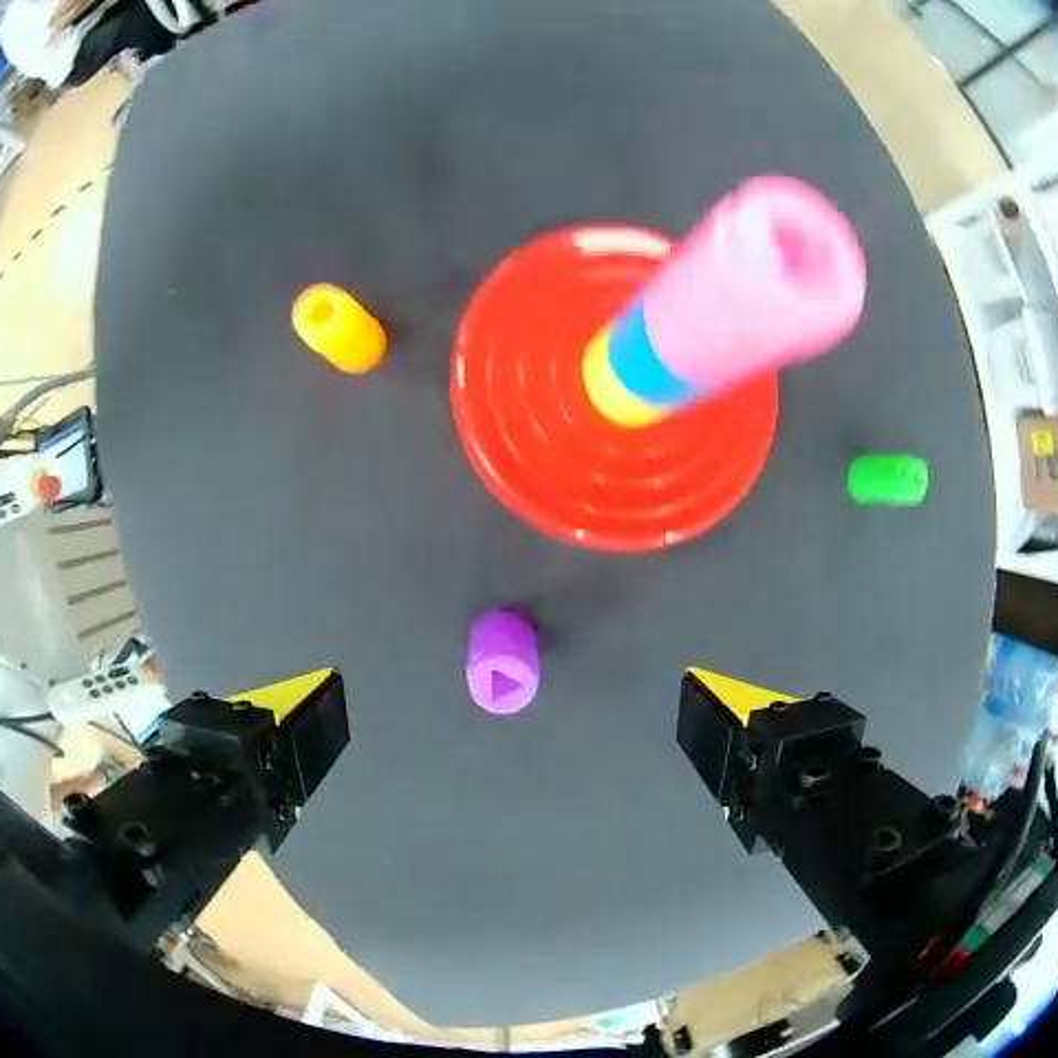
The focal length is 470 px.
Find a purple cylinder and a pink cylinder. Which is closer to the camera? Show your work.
Purple cylinder: pixel (503, 660), depth ~ 18.7 cm
Pink cylinder: pixel (759, 292), depth ~ 7.5 cm
Compare the depths: 7.5 < 18.7
Answer: pink cylinder
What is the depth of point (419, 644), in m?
0.240
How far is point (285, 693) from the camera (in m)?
0.091
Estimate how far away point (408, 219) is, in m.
0.219
